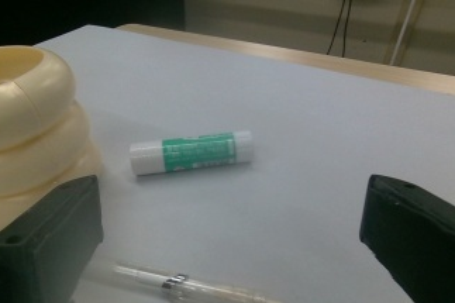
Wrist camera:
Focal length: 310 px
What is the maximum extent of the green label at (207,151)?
55 millimetres
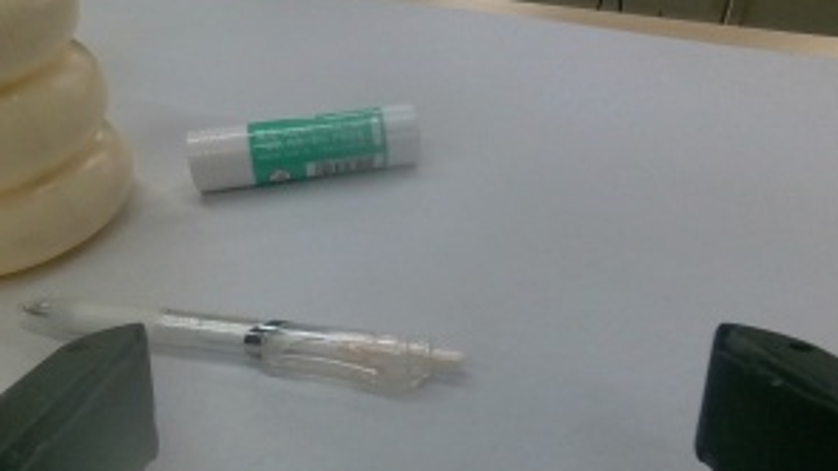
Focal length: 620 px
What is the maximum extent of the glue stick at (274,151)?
95 millimetres
